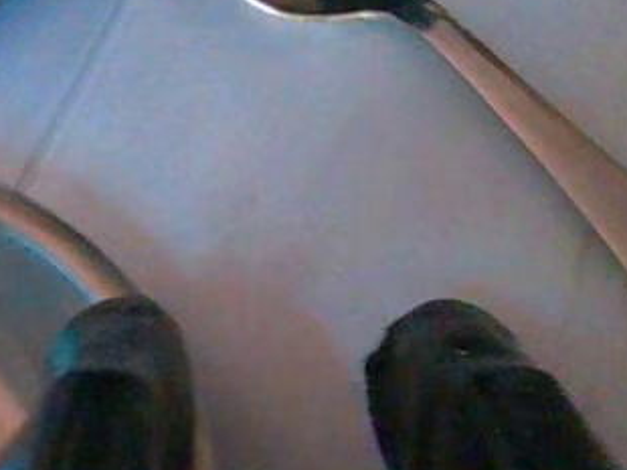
(1) Checking: how far is point (613,150) from my camera right now?
1: 12 centimeters 2: 23 centimeters
Solution: 1
(2) Compute the depth of point (209,94) in camera coordinates.
1: 6 centimeters 2: 10 centimeters 3: 15 centimeters 4: 24 centimeters
Solution: 3
(3) the depth at point (583,233)?
1: 20 centimeters 2: 11 centimeters
Solution: 2
(4) camera to point (108,193) longer than camera to point (318,438)?
1: Yes 2: No
Solution: 1
(5) How far away does point (522,242) sit from the point where this was shot?
1: 11 centimeters 2: 46 centimeters 3: 23 centimeters
Solution: 1
(6) I'd like the distance from the camera to point (128,402).
1: 7 centimeters 2: 16 centimeters 3: 25 centimeters 4: 11 centimeters
Solution: 1
(7) What is the Euclidean distance between point (209,94) and point (613,150)?
1: 1 centimeter 2: 4 centimeters 3: 2 centimeters 4: 7 centimeters
Solution: 4
